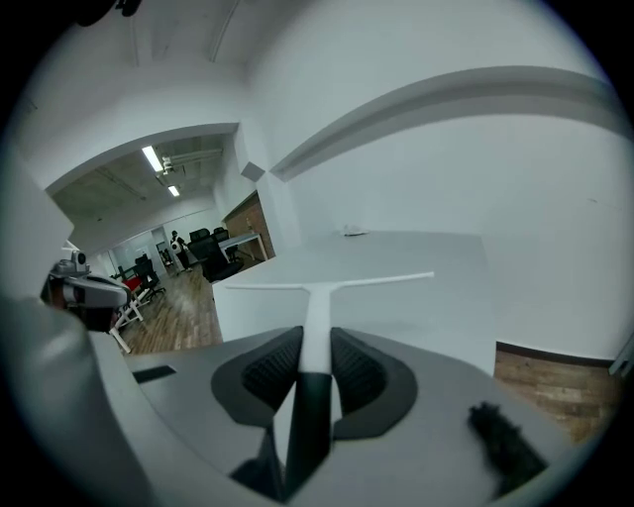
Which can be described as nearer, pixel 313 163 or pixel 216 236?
pixel 313 163

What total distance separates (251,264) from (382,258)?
3196mm

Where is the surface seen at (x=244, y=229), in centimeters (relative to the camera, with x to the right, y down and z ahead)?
(-183.7, -62.0, 339.6)

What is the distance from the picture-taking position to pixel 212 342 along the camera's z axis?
124.7 centimetres

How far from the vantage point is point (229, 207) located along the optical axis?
11.497 feet

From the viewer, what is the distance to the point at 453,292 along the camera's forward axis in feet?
0.977

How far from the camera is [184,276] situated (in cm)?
389.3

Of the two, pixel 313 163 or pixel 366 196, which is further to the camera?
pixel 313 163

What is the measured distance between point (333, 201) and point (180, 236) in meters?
5.872

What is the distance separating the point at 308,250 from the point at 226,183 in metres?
3.454

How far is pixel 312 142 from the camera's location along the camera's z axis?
0.967m

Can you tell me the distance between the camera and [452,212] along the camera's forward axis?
607mm

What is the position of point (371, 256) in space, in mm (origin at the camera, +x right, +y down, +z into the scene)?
(224, 10, 620)

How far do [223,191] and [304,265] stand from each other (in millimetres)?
4225

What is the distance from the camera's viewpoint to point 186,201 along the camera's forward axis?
4108mm

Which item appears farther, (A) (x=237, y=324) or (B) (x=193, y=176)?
(B) (x=193, y=176)

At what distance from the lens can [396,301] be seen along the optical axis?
1.112ft
